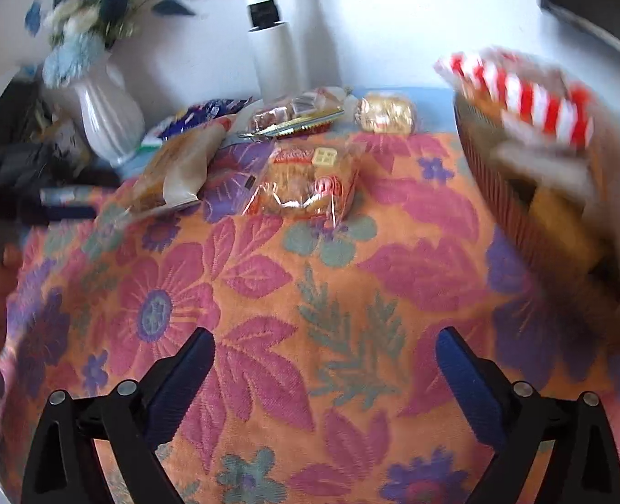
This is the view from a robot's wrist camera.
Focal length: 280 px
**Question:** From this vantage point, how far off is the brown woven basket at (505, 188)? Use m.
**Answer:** It's roughly 0.088 m from the lens.

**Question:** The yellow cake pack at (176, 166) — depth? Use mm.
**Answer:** Estimated at 201 mm.

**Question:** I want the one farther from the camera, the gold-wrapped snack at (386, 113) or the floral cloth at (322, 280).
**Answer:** The gold-wrapped snack, it's more distant.

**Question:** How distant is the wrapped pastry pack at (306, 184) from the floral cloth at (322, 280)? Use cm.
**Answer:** Close to 6.1 cm.

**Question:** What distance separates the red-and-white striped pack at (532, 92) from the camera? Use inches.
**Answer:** Estimated at 3.2 in.

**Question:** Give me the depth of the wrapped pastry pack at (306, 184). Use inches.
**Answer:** 6.8 in, roughly.

